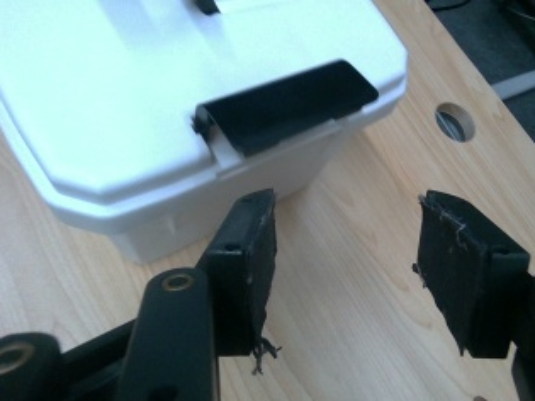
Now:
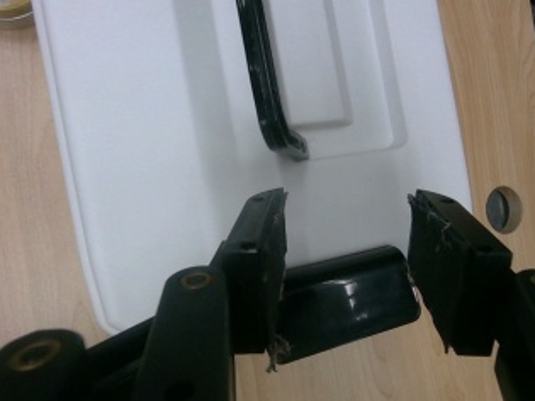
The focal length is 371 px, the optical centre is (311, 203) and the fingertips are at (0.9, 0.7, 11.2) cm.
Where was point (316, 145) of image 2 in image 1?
[224, 3]
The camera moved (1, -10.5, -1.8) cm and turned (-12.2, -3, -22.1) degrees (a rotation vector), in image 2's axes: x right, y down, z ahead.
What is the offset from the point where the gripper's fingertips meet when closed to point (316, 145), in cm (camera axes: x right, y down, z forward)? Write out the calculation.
Same point in image 1: (224, 3)
Lens distortion: small
With the camera's turn undone = (224, 3) rotated by (12.2, 3, 22.1) degrees = (342, -129)
Shift in y = -129 − 145 = -274 px
Pixels from centre = -129 − 203 = -332 px
Depth = (focal length × move down − pixels from centre × move ahead) ÷ shift = (371 × (-10.5) − (-332) × (-1.8)) ÷ (-274) = (-3895.5 − 597.6) ÷ (-274) = -4493.1 ÷ (-274) = 16.4 cm
Right of the camera = (x − centre x) × depth ÷ focal length = (316 − 311) × 16.4 ÷ 371 = 0.2 cm
Down from the camera = (y − centre y) × depth ÷ focal length = (145 − 203) × 16.4 ÷ 371 = -2.6 cm
From the fingertips = (right, down, depth) − fingertips = (0.2, -2.6, 16.4) − (0.9, 0.7, 11.2) = (-0.7, -3.3, 5.2) cm
Between the fingers? no
